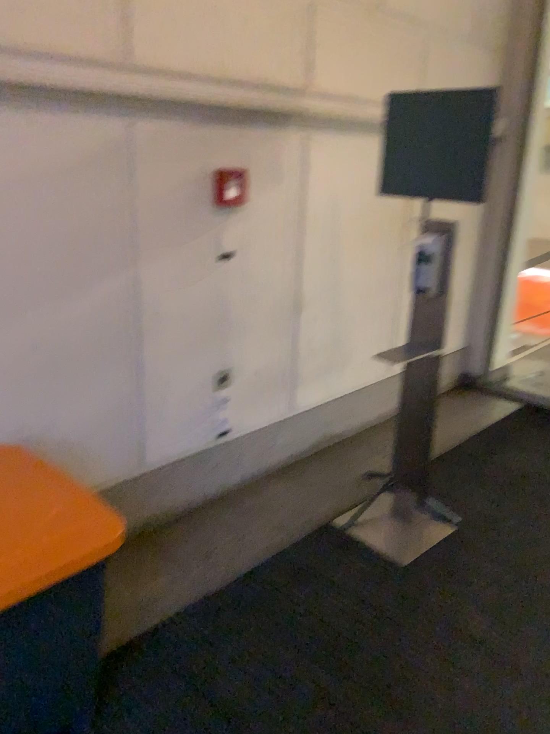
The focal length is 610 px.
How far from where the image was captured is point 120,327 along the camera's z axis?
2281 millimetres

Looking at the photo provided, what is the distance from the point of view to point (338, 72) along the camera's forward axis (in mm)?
2805

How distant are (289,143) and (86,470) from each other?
163 cm

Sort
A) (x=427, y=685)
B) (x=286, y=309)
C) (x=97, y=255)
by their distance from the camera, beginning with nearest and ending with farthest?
(x=427, y=685) < (x=97, y=255) < (x=286, y=309)

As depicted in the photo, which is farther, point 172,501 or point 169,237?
point 172,501

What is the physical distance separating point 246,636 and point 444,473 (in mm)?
1581

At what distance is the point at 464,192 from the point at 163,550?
1847mm

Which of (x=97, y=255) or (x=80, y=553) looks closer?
(x=80, y=553)

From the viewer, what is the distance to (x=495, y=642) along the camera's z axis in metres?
2.10

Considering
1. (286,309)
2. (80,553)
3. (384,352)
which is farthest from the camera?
(384,352)

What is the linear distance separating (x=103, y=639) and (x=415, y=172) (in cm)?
206

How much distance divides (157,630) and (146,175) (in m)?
1.60

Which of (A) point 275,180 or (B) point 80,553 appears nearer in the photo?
(B) point 80,553

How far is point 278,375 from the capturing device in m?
3.02

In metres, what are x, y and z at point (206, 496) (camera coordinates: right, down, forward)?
(-0.32, 0.64, 2.86)

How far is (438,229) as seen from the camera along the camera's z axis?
2283 mm

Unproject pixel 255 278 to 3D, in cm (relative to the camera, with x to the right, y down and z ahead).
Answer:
(-9, -36, 274)

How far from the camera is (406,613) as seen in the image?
2.23 metres

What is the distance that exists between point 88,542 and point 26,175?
114 centimetres

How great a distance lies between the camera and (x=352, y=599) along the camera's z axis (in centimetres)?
229

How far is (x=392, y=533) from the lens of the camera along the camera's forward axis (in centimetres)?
270

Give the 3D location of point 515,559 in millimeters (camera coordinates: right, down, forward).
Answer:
(1017, 842, 2562)

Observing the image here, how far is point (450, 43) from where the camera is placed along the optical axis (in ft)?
11.1
